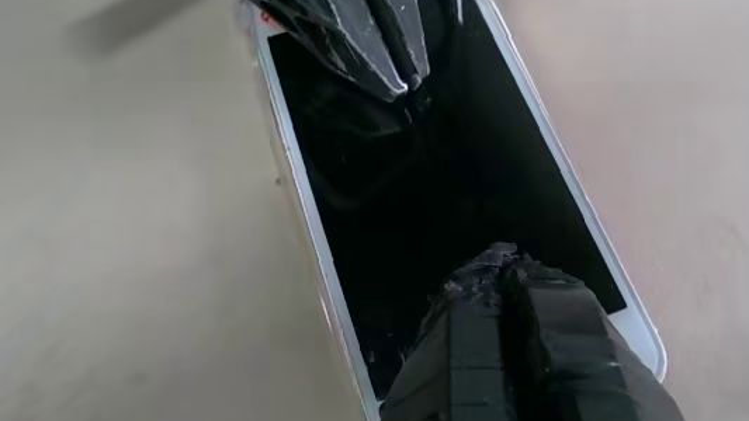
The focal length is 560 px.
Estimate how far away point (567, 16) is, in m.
0.144
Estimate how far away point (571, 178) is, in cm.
12.8
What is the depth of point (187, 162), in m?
0.128
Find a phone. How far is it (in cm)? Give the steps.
Pixel: (429, 209)
Opposite edges: (311, 240), (562, 149)
Apparent size = sqrt((562 - 311)**2 + (240 - 149)**2) = 267 px
True size ~ 6.1 cm
Depth = focal length * true size / apparent size = 560 * 6.1 / 267 = 12.8 cm
